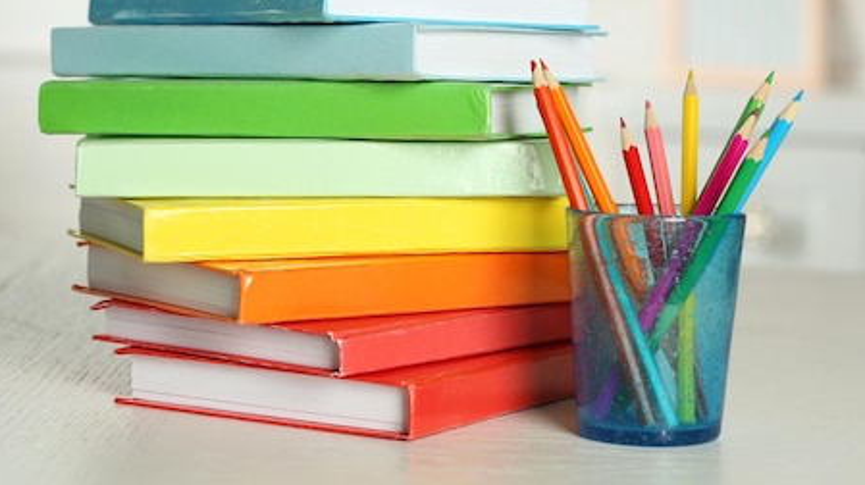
Tell me the distance from the viewpoint to the orange book at (332, 283). Measure in centimetres. Digits only. -> 116.5
Compute the depth of the yellow book at (326, 224) in camera coordinates. Measure in centimetres. Digits only. -> 118.4
depth from camera for the green book at (289, 106)
Measure in centimetres. Digits only. -> 119.7
Guess how far the red book at (338, 337) is from the lens. Measure in centimetres. Digits only. -> 113.3
What's the distance to the teal book at (320, 52) from the camera position (centimetres)? Digits only. -> 118.7
